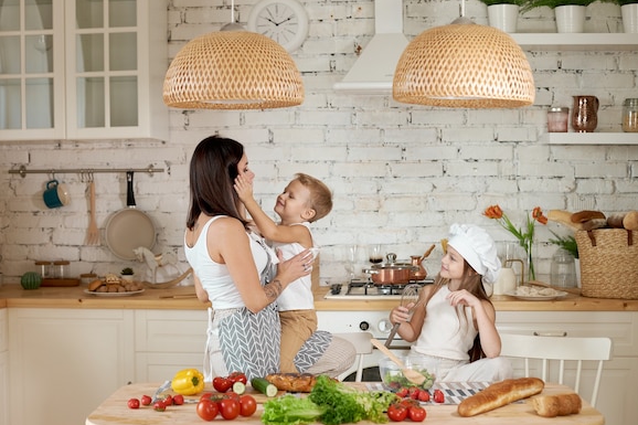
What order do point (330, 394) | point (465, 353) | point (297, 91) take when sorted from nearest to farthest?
point (330, 394), point (297, 91), point (465, 353)

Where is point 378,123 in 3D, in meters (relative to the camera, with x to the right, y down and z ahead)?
(0.31, -0.47, 4.70)

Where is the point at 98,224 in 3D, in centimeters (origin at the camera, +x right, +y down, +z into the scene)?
(-119, 7, 484)

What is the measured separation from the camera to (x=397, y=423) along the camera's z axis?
240cm

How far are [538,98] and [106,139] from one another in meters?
2.23

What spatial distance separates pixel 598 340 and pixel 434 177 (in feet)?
5.37

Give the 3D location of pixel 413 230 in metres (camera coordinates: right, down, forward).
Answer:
(0.49, 0.09, 4.70)

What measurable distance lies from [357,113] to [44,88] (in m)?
1.60

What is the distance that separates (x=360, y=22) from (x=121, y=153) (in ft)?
4.77

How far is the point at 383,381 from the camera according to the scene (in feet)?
9.05

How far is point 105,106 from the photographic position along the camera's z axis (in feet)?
14.6

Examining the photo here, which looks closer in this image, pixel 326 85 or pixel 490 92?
pixel 490 92

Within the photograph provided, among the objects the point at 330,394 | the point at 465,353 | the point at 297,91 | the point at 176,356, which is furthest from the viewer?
the point at 176,356

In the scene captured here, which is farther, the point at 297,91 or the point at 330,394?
the point at 297,91

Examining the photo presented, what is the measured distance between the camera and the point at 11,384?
4304 millimetres

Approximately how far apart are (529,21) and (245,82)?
2.37 meters

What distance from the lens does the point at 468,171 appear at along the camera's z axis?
469cm

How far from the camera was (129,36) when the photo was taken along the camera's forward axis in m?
4.44

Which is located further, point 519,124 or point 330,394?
point 519,124

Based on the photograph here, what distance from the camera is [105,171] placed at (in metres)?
4.82

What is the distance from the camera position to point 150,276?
4595mm

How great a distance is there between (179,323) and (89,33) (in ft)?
4.98

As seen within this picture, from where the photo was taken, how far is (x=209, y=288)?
10.5 ft
